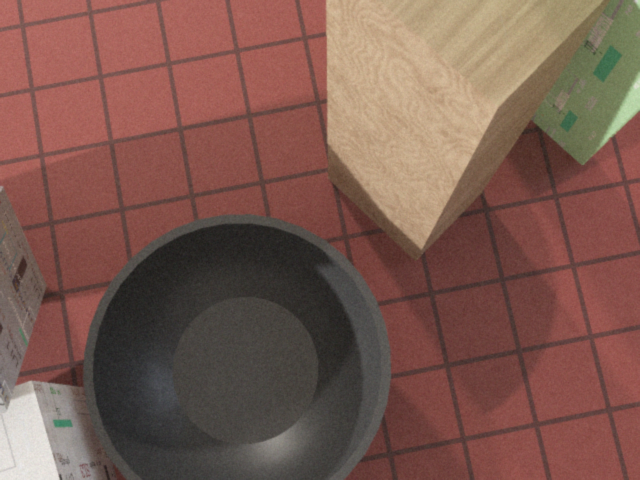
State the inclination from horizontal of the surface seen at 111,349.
approx. 67°
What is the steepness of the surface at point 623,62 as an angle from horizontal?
approx. 79°
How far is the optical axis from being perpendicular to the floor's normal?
approx. 79°
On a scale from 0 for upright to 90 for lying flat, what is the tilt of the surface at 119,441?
approx. 15°
